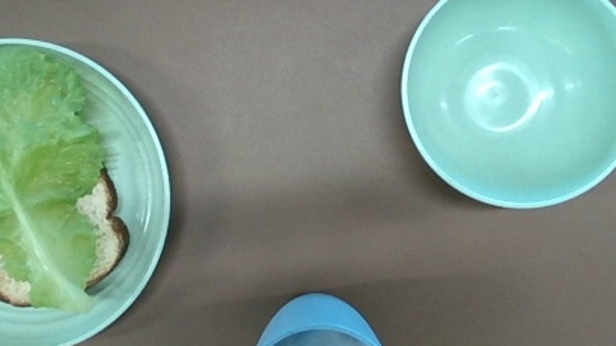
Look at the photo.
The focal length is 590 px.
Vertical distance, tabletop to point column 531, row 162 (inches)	0.8
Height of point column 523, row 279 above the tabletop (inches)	0.0
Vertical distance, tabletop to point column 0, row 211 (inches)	1.6
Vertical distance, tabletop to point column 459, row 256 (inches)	0.0
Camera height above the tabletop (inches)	15.1
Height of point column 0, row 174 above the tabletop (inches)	1.5
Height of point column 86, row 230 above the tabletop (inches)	1.1
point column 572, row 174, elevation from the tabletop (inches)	1.6
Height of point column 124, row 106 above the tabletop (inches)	0.6
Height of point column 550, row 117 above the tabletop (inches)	0.7
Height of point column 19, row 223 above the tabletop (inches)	1.5
